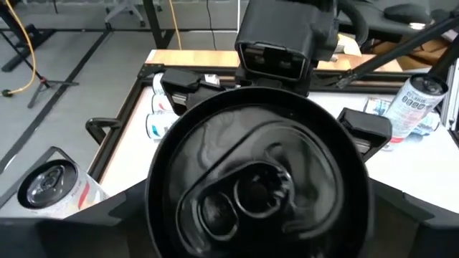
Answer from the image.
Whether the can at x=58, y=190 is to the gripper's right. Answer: no
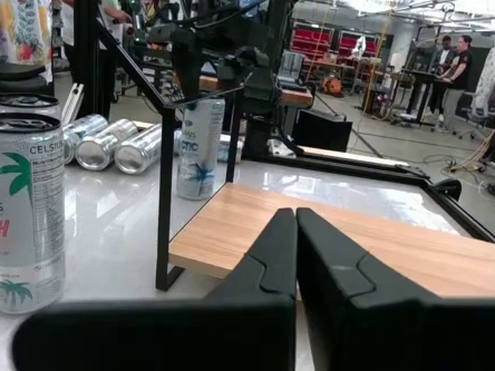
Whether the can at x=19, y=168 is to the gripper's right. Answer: no
